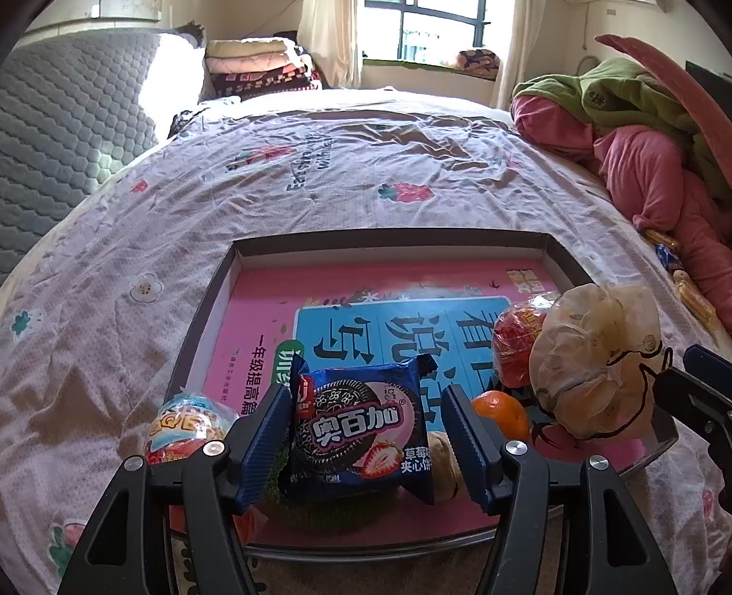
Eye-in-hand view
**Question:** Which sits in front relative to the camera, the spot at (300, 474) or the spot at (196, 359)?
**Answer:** the spot at (300, 474)

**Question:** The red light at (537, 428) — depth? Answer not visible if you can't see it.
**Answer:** not visible

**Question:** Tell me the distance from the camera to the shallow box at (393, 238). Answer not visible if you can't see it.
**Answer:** 25.3 centimeters

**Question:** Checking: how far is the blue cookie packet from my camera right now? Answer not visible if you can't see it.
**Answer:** 10.6 centimeters

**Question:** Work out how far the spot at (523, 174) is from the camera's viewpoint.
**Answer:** 45.3 centimeters

